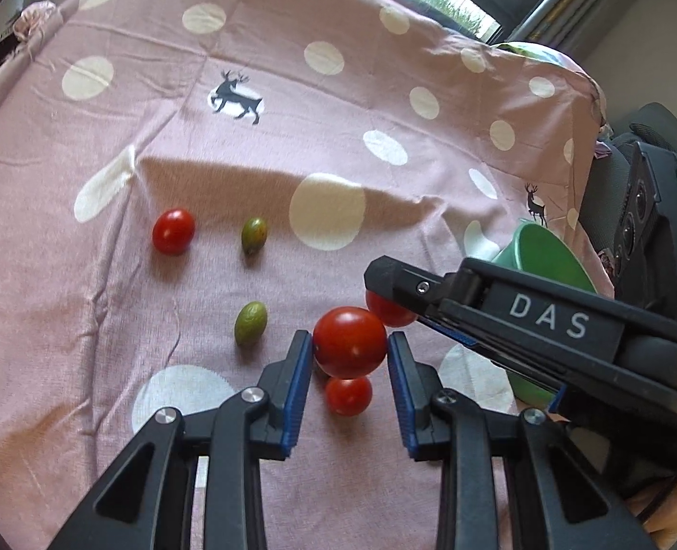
- Point column 388, row 209 — depth?
- 257 millimetres
- please estimate depth for point column 174, row 220
- 167 millimetres
- Measure how much further back point column 446, row 204 is relative to point column 130, row 405.
- 164 millimetres
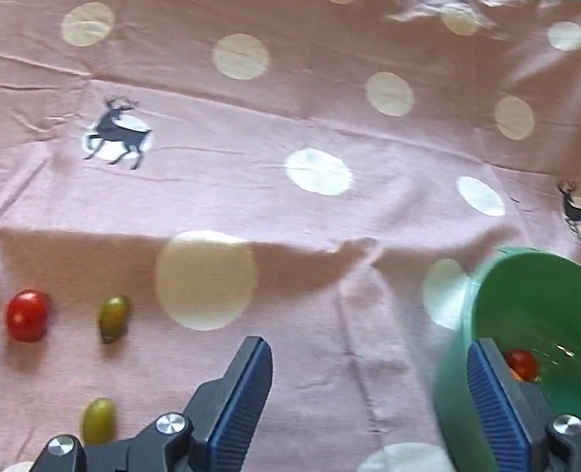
- Point column 433, row 432 — depth?
- 186 millimetres
- please estimate depth for point column 454, row 146
- 483 millimetres
- Measure how much further back point column 310, row 142 is relative to point column 365, row 419.
- 216 millimetres
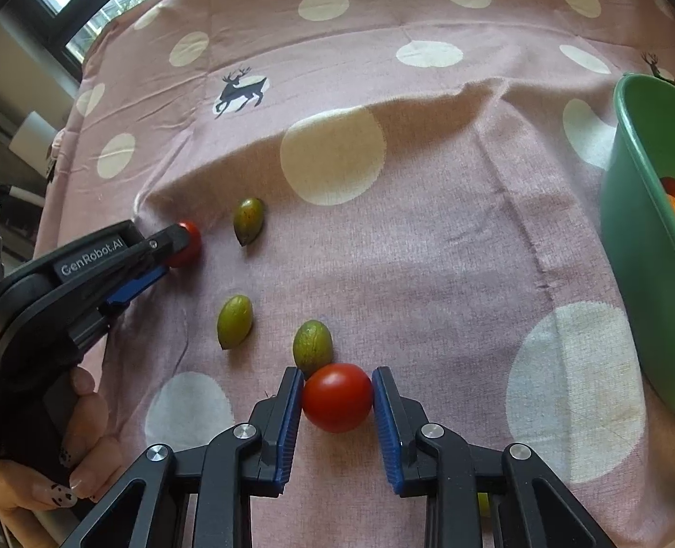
- Point column 381, row 73 — depth?
- 219 millimetres
- please estimate depth for point column 422, row 461
- 65 millimetres
- Measure how much further back point column 166, row 421 is relative to point column 400, row 461.
- 76 millimetres
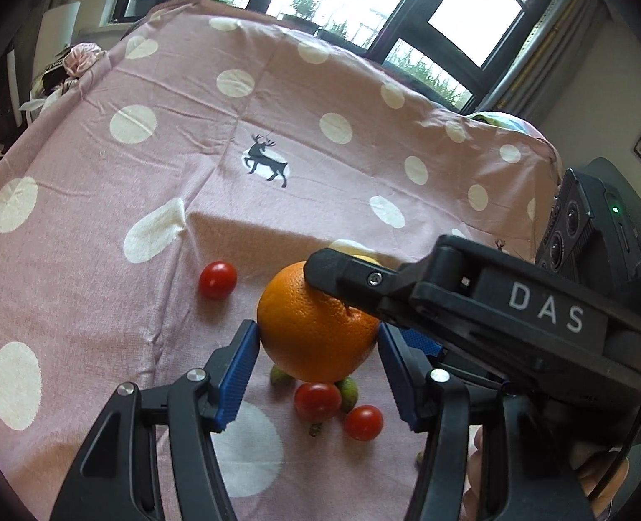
- Point column 152, row 294 — depth?
- 138 millimetres
- please estimate depth for point column 367, row 340
- 106 millimetres
- Measure how much further back point column 317, row 208 is relative to point column 192, row 317.
- 133 millimetres
